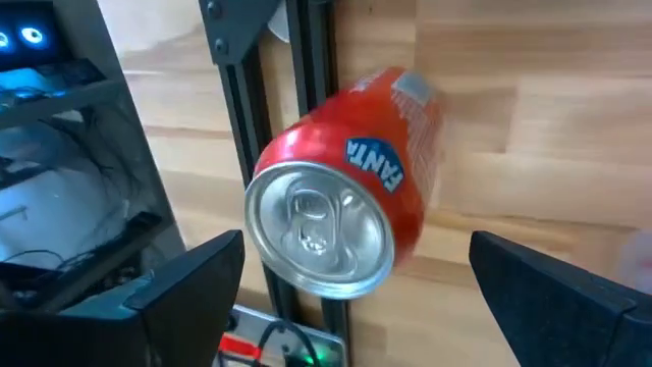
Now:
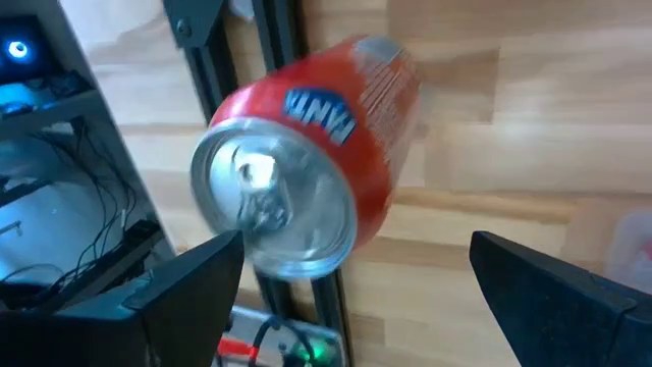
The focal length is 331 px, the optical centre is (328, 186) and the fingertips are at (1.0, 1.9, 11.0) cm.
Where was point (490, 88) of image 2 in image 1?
[505, 122]
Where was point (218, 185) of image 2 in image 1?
[267, 212]
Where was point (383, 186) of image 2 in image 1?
[417, 220]
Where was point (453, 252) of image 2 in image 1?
[461, 270]
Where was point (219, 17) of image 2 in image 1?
[256, 39]
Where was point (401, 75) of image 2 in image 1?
[432, 117]
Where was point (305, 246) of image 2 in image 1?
[342, 267]
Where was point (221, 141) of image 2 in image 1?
[277, 176]
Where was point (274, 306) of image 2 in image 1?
[281, 309]
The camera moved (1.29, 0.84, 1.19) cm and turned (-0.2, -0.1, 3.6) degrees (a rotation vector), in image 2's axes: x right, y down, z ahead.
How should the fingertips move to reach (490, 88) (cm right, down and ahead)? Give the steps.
Match in image 1: (505, 122)
Lens distortion: small
With the camera's turn undone = (505, 122) rotated by (0.2, 0.1, -3.6) degrees = (501, 110)
Disparity in y = 110 - 88 = 22 px
Pixels from centre = 110 - 186 = -76 px
Depth = (focal length × move down - pixels from centre × move ahead) / disparity = (331 × 0.84 - (-76) × 1.19) / 22 = (278.04 - (-90.44)) / 22 = 368.48 / 22 = 16.7 cm
Right of the camera = (x - centre x) × depth / focal length = (490 - 328) × 16.7 / 331 = 8.2 cm
Down from the camera = (y - centre y) × depth / focal length = (88 - 186) × 16.7 / 331 = -4.9 cm
From the fingertips = (right, down, depth) - fingertips = (8.2, -4.9, 16.7) - (1.0, 1.9, 11.0) = (7.2, -6.8, 5.7) cm
Between the fingers? no
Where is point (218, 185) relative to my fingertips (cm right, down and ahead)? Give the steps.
Match in image 1: (267, 212)
Lens distortion: small
With the camera's turn undone = (267, 212) rotated by (0.2, 0.1, -3.6) degrees = (269, 215)
Disparity in x = 269 - 218 = 51 px
Pixels from centre = 269 - 328 = -59 px
Depth = (focal length × move right - pixels from centre × move ahead) / disparity = (331 × 1.29 - (-59) × 1.19) / 51 = (426.99 - (-70.21)) / 51 = 497.2 / 51 = 9.7 cm
Right of the camera = (x - centre x) × depth / focal length = (218 - 328) × 9.7 / 331 = -3.2 cm
Down from the camera = (y - centre y) × depth / focal length = (185 - 186) × 9.7 / 331 = 0.0 cm
From the fingertips = (right, down, depth) - fingertips = (-3.2, 0.0, 9.7) - (1.0, 1.9, 11.0) = (-4.2, -1.9, -1.3) cm
Between the fingers? no
